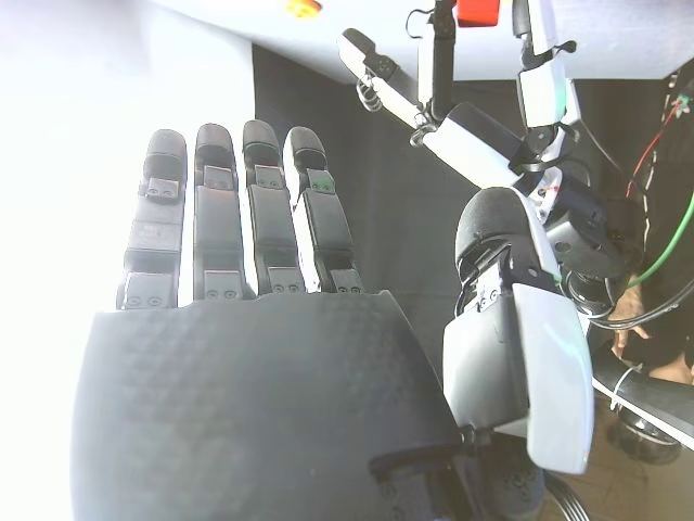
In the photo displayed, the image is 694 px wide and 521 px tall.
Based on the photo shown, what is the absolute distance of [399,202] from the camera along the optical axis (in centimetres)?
88.2
